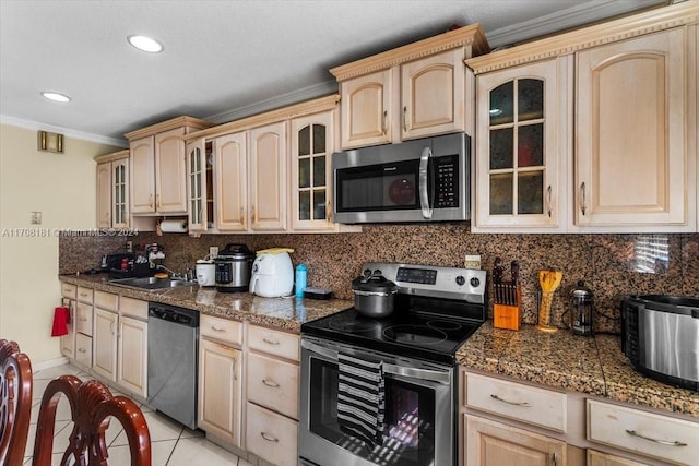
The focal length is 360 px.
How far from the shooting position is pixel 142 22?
5.87ft

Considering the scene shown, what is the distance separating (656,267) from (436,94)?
4.10ft

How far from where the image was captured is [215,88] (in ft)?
8.60

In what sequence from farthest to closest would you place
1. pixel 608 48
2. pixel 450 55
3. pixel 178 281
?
pixel 178 281, pixel 450 55, pixel 608 48

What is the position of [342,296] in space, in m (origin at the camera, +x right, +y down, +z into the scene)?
(-0.05, 0.44, 2.48)

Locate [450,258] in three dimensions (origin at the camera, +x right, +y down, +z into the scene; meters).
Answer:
(0.58, 0.14, 2.05)

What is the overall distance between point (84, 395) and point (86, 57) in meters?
2.14

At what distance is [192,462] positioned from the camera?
2.13 m

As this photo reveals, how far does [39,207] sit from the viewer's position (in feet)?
11.4

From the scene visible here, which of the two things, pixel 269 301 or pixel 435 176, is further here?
pixel 269 301

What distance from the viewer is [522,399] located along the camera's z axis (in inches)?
50.5

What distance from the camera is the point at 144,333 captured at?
8.77 ft

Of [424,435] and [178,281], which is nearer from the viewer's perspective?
[424,435]

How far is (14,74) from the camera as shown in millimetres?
2381

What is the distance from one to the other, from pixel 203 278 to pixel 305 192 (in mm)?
1250

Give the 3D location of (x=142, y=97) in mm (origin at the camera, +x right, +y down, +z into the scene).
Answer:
(-1593, -1043, 2777)

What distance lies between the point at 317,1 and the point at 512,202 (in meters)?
1.27

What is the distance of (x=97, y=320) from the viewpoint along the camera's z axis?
3.18 metres

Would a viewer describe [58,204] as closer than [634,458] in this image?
No

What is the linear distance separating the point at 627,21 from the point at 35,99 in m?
3.83

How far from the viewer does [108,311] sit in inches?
119

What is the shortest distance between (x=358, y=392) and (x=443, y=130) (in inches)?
50.3

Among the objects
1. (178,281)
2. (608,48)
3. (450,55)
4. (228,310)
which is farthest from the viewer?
(178,281)
